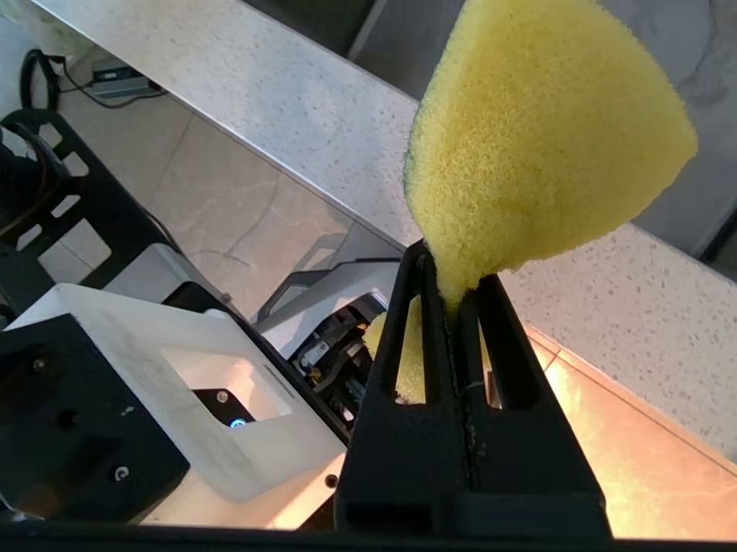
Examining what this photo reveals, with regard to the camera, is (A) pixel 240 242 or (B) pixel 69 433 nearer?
(B) pixel 69 433

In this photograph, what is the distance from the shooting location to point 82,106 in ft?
5.151

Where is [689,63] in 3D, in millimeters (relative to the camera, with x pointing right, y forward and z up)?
(323, 476, 214)

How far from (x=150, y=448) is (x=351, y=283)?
0.734m

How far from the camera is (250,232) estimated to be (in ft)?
4.486

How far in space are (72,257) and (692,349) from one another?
54.8 centimetres

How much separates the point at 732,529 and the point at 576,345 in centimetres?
101.9

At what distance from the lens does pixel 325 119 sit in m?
0.405

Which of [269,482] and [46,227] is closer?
[269,482]

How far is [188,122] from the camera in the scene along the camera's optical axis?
1459mm

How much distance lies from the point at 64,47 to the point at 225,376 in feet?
5.127

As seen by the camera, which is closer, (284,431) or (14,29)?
(284,431)

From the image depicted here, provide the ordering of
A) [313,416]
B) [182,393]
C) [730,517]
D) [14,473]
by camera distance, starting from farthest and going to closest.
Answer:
[730,517]
[313,416]
[182,393]
[14,473]

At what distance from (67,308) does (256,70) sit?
0.903 feet

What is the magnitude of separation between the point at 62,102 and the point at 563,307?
174.6cm

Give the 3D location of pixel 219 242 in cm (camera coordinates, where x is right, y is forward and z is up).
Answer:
(-40.6, 139.1, 9.2)

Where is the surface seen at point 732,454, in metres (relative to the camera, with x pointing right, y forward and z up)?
(0.241, 0.311, -0.119)

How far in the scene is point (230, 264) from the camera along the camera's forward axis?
1376 mm

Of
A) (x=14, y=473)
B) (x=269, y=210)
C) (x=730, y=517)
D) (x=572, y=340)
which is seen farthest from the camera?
(x=269, y=210)

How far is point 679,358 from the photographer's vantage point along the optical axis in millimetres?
322

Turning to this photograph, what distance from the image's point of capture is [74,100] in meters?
1.581

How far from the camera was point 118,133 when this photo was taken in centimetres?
152.3

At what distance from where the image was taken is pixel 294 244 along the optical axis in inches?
52.26
